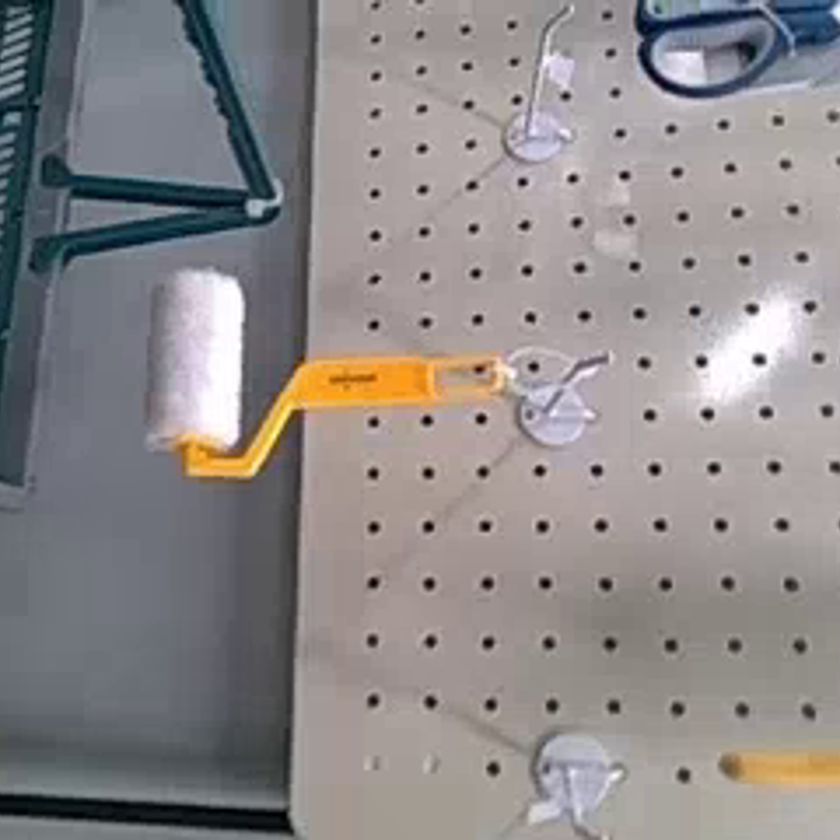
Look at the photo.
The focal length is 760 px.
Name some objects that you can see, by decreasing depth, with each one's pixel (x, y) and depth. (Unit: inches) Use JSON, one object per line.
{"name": "metal pegboard hook", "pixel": [537, 138], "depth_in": 17.6}
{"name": "metal pegboard hook", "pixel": [554, 414], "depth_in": 15.7}
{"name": "metal pegboard hook", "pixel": [572, 775], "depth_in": 13.8}

